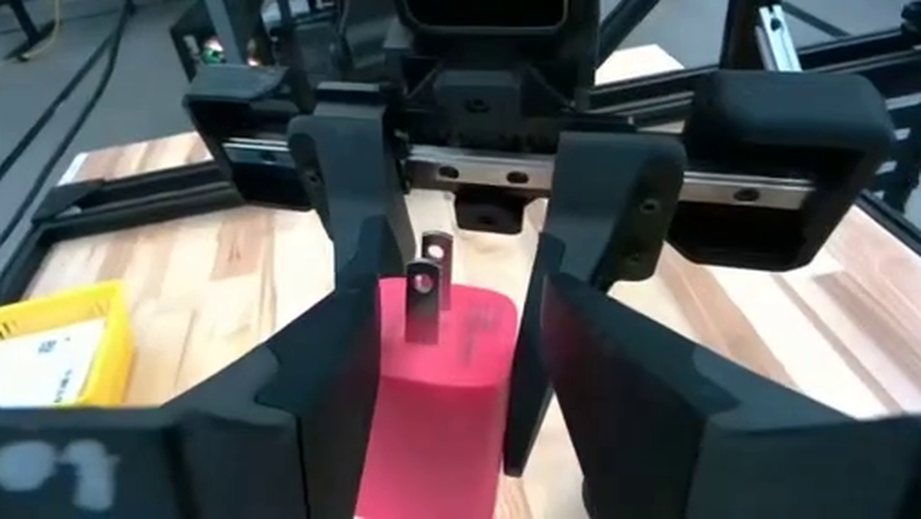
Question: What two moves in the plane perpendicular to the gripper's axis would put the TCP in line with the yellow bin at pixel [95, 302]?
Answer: 252 mm left; 170 mm down.

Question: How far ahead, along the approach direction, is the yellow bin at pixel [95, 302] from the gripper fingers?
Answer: 293 mm.

